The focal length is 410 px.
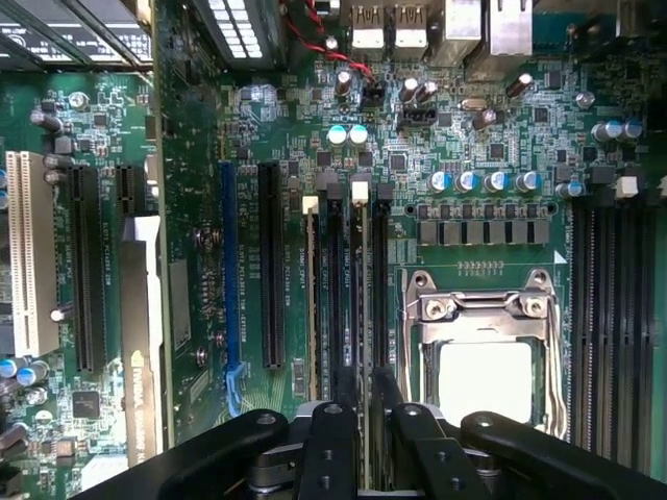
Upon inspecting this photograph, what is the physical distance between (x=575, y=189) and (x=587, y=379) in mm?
90

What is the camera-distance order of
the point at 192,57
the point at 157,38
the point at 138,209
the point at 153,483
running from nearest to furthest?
the point at 153,483 < the point at 157,38 < the point at 192,57 < the point at 138,209

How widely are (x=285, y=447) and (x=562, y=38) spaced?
201mm

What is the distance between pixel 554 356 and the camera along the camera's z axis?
0.621 ft

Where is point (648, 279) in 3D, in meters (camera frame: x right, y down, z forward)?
(0.149, 0.012, 0.191)

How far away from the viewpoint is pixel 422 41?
168 mm

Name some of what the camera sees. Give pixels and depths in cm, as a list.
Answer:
- white latch (359,192): 16.8 cm
- metal-framed CPU socket (486,358): 18.5 cm

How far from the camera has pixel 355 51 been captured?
17.2cm

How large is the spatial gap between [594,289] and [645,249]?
30mm

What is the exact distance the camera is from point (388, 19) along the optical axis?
0.558 feet

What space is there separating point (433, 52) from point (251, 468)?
170 mm

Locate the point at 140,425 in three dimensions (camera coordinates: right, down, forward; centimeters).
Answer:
(-5.5, 4.9, 11.7)

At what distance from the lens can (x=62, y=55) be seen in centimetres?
17.1

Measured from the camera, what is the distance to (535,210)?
18.9 centimetres

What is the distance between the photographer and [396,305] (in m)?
0.188

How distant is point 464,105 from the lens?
186mm

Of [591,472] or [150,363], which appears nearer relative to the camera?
[591,472]

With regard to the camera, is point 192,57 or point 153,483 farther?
point 192,57
